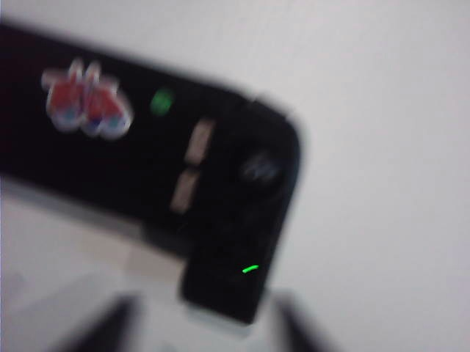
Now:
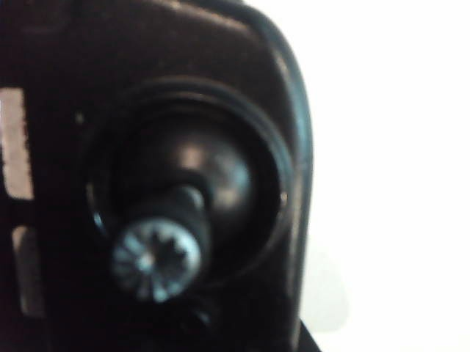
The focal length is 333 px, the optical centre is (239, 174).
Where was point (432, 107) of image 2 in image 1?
[399, 180]
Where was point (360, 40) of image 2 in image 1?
[368, 143]
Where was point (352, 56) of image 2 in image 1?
[364, 148]
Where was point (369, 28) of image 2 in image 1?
[373, 138]
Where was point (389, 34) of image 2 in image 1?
[382, 143]
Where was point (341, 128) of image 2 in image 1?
[354, 179]
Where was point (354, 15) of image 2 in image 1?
[367, 132]
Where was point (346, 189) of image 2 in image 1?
[351, 211]
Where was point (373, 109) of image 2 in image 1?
[370, 174]
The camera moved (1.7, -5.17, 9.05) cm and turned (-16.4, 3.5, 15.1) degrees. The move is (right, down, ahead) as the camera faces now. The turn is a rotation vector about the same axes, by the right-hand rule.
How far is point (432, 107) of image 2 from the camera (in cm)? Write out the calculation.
Match in image 1: (399, 180)
Lens distortion: small
Without the rotation = (399, 180) rotated by (16.4, -3.5, -15.1) degrees = (366, 43)
Disparity in x = 366 - 432 = -66 px
Pixels from centre = 366 - 239 = 127 px
Depth = (focal length * move right - pixels from centre * move ahead) / disparity = (333 * 1.7 - 127 * 9.05) / (-66) = (566.1 - 1149.35) / (-66) = -583.25 / (-66) = 8.8 cm
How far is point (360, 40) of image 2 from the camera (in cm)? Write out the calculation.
Match in image 1: (368, 143)
Lens distortion: small
Without the rotation = (368, 143) rotated by (16.4, -3.5, -15.1) degrees = (329, 11)
Disparity in x = 329 - 360 = -31 px
Pixels from centre = 329 - 239 = 90 px
Depth = (focal length * move right - pixels from centre * move ahead) / disparity = (333 * 1.7 - 90 * 9.05) / (-31) = (566.1 - 814.5) / (-31) = -248.4 / (-31) = 8.0 cm
